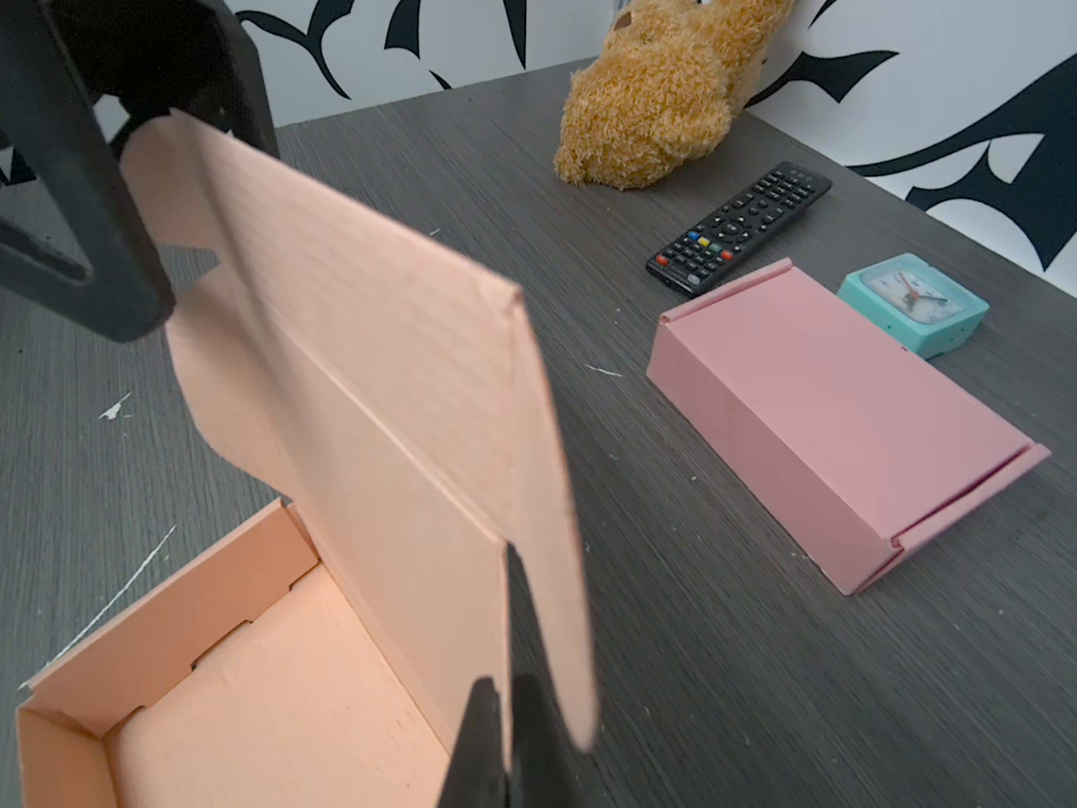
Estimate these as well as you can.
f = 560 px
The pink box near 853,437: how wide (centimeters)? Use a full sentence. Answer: Edge to edge, the pink box near 853,437 spans 10.9 cm.
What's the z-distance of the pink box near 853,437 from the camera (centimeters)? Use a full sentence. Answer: The pink box near 853,437 has a depth from the camera of 25.8 cm.
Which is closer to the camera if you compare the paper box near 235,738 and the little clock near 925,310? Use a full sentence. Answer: Of the paper box near 235,738 and the little clock near 925,310, the shallower in depth is the paper box.
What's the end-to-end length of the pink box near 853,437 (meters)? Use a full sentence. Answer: At full length, the pink box near 853,437 measures close to 0.155 m.
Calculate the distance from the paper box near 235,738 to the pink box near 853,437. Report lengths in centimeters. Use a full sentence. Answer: The segment joining the paper box near 235,738 and the pink box near 853,437 has a length of 28.7 cm.
